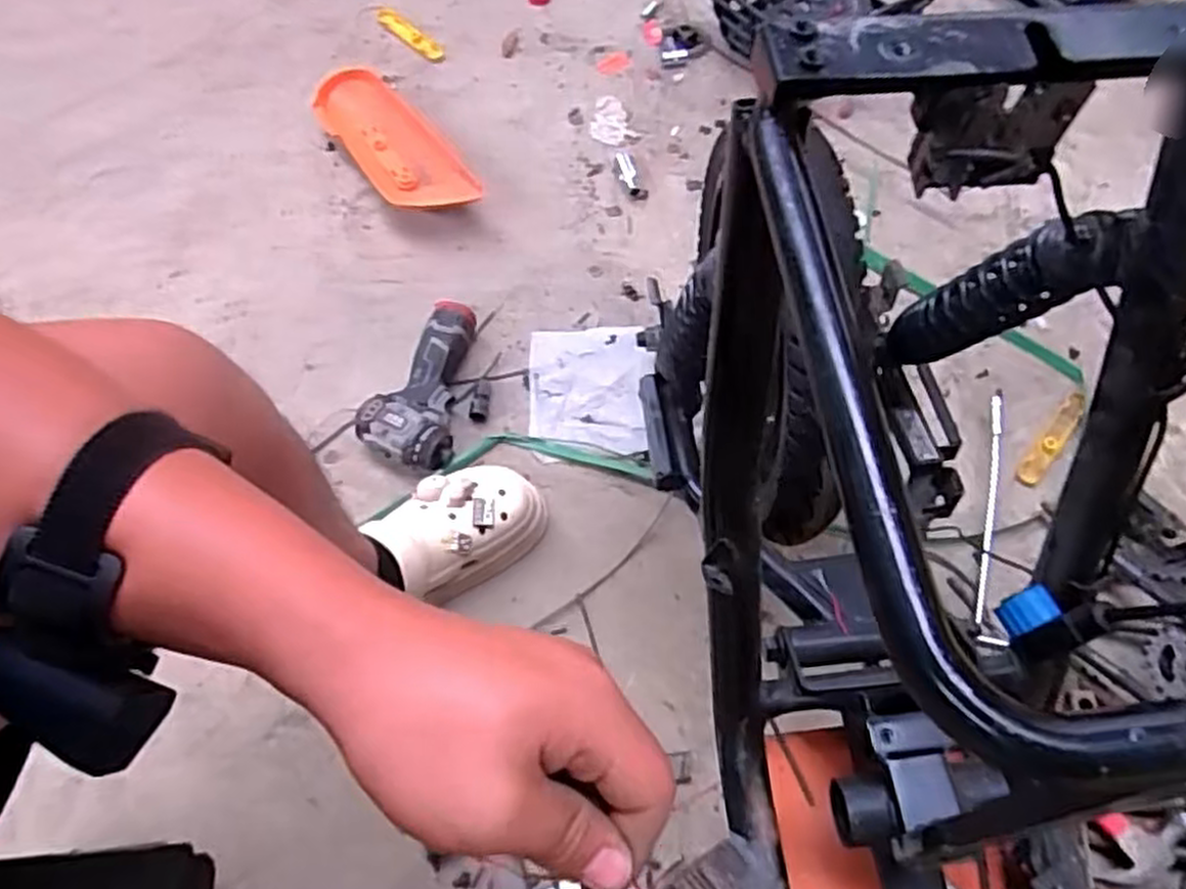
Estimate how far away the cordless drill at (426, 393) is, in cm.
94.7
